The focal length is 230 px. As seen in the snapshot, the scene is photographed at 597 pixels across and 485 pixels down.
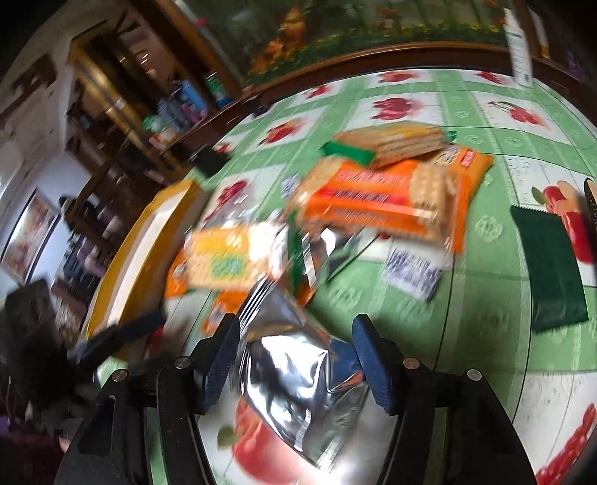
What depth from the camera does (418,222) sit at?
0.112m

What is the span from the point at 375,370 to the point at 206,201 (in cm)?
34.4

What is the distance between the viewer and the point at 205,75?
110.7 cm

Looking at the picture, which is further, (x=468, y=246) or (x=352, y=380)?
(x=468, y=246)

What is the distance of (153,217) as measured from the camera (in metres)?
0.423

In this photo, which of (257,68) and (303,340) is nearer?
(303,340)

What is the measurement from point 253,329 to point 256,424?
0.071m

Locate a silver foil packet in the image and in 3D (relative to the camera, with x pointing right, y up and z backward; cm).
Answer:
[298,388], at (0.2, -6.7, -10.4)

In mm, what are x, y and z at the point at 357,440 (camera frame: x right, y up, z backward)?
(35, -102, -94)

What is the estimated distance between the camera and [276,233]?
0.150 m

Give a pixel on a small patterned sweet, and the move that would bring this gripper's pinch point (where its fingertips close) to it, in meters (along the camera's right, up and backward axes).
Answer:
(410, 272), offset (0.067, 0.028, 0.007)

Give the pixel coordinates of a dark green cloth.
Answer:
(556, 268)

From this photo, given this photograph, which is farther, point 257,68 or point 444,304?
point 257,68

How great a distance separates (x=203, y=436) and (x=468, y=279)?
8.83 inches

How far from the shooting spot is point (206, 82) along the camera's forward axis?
1.135 meters

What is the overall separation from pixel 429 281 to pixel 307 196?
9.6 cm

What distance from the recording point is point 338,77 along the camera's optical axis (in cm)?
90.4

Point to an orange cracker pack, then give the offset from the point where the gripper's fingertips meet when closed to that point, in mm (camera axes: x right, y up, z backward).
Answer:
[381,197], offset (49, 71, 6)

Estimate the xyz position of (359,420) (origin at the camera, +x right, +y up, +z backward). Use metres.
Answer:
(0.036, -0.091, -0.101)

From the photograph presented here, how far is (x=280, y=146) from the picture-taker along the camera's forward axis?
338mm

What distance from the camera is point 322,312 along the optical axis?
153 millimetres
